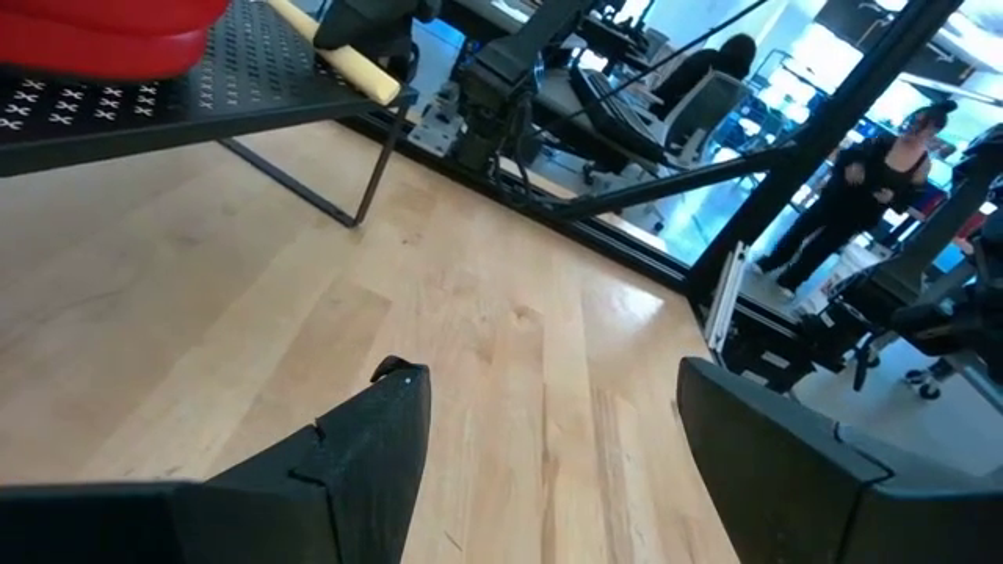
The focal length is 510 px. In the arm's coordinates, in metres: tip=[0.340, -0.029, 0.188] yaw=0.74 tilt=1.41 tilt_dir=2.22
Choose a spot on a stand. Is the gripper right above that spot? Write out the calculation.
Stand: pixel (190, 97)
Going straight down, the gripper lands: below the image
Offset right in the image ≈ -0.155 m
Offset up in the image ≈ 0.166 m
Image right, in the arm's axes = (cos(yaw), sin(yaw)) = (cos(0.74), sin(0.74)) = (0.738, 0.674)
Image up, in the arm's axes = (-sin(yaw), cos(yaw)) = (-0.674, 0.738)
Move = offset right × image right + offset up × image up = -0.155 × (0.738, 0.674) + 0.166 × (-0.674, 0.738) = (-0.226, 0.018) m
Goal = tip + move = (0.340, -0.029) + (-0.226, 0.018) = (0.114, -0.011) m
Length of the move = √((-0.226)² + 0.018²) = 0.227 m
Lined up (within 0.02 m)? 0.227 ≥ 0.02, so no
